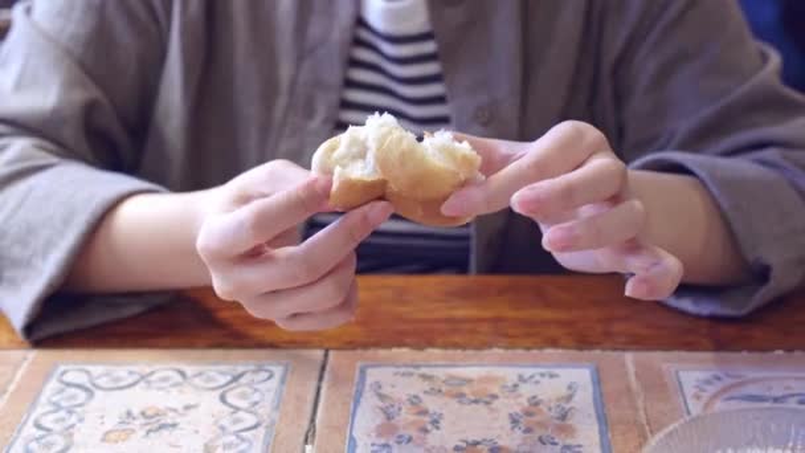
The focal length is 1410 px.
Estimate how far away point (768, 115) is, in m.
0.982
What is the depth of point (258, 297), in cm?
80.7
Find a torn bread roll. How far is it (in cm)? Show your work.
Location: (397, 170)
Edges: (313, 156), (481, 179)
Size in pixels = √((481 - 313)² + (179 - 156)²) = 170 px
True size ≈ 9.3 cm
Depth = focal length × true size / size in pixels = 1410 × 9.3 / 170 = 77.1 cm
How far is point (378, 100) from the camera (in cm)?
102.6
